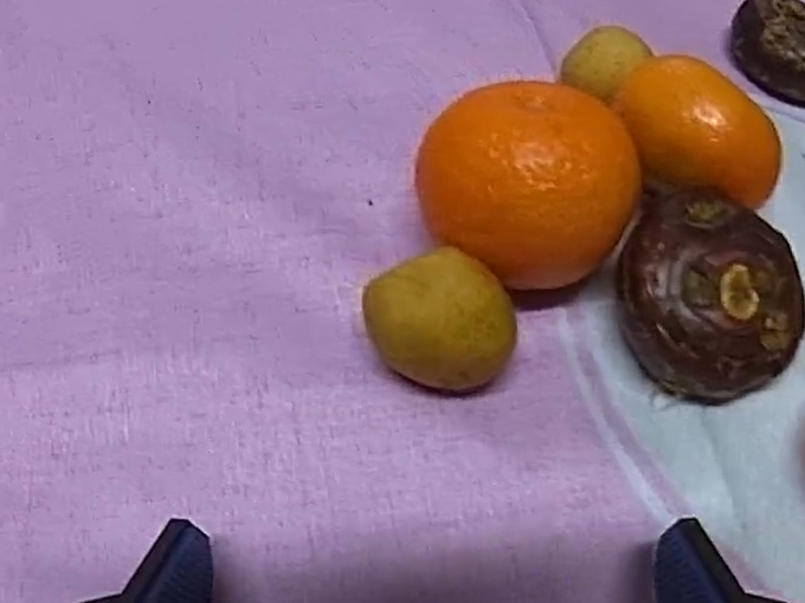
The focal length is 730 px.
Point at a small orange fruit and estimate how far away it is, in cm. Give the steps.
Location: (523, 168)
Edge pixels: (437, 116), (618, 237)
Span in pixels = √((618 - 437)² + (237 - 116)²) = 218 px
True span ≈ 4.2 cm
Distance from the camera = focal length · true span / span in pixels = 730 · 4.2 / 218 = 14.1 cm
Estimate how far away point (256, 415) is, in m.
0.137
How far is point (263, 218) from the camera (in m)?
0.162
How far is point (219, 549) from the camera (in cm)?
12.4
